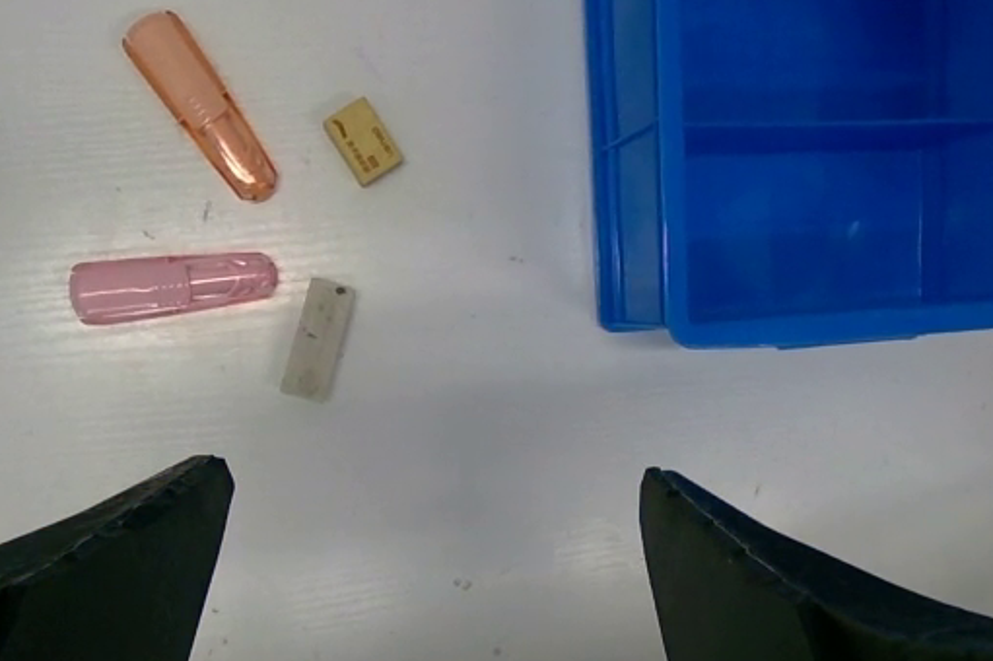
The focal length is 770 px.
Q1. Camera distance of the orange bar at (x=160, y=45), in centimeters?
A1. I'd say 31.5cm.

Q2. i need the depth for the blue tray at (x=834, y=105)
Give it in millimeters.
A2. Roughly 386mm from the viewpoint.

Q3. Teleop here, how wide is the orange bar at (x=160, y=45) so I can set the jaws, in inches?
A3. About 0.9in across.

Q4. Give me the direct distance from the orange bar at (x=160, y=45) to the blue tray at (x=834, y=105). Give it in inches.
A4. 12.7in or so.

